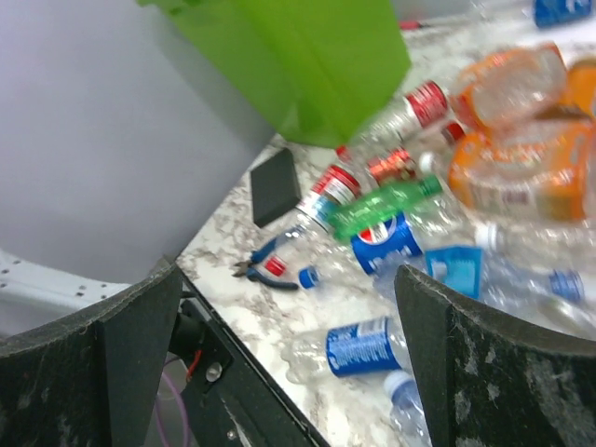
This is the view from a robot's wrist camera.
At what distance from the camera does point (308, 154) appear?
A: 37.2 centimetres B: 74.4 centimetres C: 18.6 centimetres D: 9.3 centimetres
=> B
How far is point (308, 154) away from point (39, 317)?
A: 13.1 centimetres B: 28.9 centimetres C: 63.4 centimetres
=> C
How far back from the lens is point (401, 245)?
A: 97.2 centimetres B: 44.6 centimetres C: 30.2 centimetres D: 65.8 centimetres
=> B
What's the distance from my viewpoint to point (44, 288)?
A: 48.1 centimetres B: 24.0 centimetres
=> A
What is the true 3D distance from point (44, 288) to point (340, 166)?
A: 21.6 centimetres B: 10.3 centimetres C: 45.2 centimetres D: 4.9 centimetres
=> C
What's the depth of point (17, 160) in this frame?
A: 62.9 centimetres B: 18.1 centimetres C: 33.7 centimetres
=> A
